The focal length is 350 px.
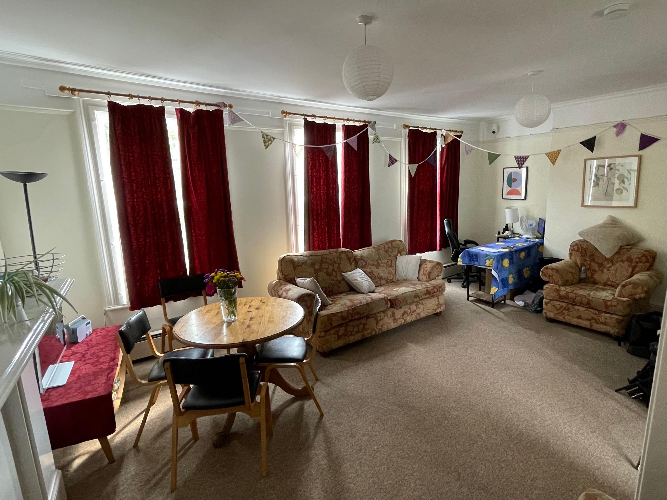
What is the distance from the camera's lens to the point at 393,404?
254 cm

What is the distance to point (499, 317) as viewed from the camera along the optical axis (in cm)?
401

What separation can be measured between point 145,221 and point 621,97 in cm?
509

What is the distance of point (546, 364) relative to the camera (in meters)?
2.92

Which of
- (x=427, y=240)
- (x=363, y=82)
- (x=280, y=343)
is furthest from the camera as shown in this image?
(x=427, y=240)

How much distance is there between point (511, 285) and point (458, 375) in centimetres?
196

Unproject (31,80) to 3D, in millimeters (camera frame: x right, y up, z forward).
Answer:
(-2216, 1262, 2867)

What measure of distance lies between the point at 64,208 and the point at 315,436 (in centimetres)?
268

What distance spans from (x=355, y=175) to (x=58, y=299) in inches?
128

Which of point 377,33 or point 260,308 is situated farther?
point 260,308

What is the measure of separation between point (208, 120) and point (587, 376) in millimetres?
4021

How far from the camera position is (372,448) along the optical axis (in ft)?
6.97

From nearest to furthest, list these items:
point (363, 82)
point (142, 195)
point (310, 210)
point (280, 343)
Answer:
point (363, 82), point (280, 343), point (142, 195), point (310, 210)

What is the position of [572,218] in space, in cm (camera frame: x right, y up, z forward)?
(309, 40, 425)

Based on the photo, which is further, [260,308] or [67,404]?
[260,308]

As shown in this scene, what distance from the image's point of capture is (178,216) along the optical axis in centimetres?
340

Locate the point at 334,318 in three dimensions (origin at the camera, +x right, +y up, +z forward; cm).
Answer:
(3, -64, 330)

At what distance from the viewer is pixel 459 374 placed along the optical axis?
285 cm

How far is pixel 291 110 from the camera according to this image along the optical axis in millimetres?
4018

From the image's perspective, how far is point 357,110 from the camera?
448 cm

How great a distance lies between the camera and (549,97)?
12.7 feet

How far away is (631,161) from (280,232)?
4.04m
